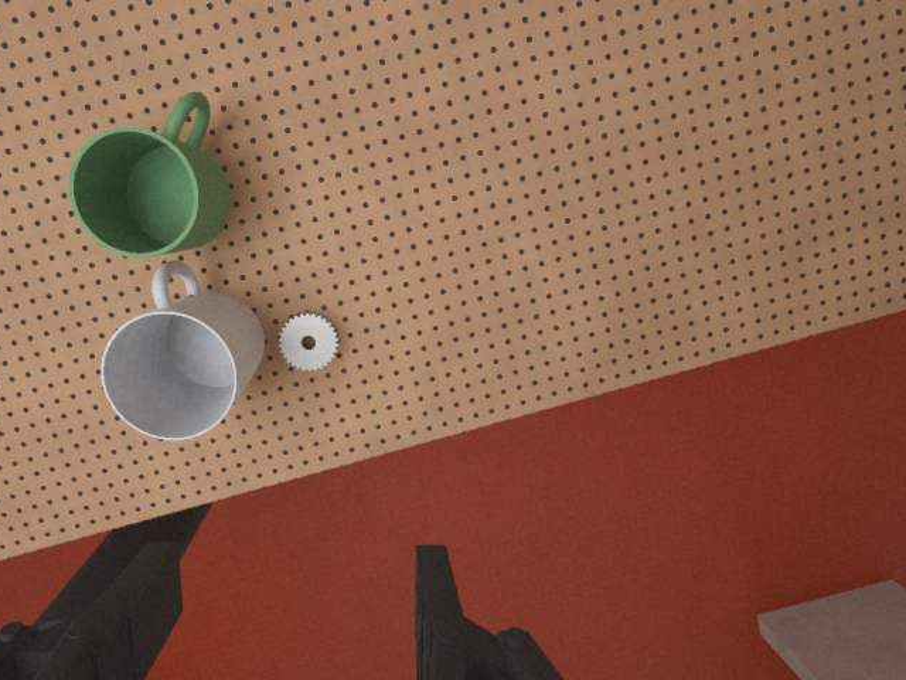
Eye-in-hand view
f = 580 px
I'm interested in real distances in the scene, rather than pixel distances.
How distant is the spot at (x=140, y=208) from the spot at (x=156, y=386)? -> 5.6 inches
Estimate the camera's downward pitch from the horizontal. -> 76°
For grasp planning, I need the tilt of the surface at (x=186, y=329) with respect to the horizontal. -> 0°
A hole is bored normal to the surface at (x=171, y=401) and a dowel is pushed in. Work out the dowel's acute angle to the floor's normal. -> 89°
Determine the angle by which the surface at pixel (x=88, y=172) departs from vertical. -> 0°
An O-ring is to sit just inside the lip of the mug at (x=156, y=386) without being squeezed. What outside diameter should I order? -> 3.3 inches
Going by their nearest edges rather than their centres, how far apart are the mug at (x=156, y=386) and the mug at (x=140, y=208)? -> 0.2 inches
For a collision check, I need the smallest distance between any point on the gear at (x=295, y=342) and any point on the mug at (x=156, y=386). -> 0.6 inches
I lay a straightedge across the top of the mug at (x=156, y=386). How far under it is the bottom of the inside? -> 4.3 inches
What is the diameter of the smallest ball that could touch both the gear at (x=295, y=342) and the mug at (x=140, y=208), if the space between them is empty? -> 3.5 inches
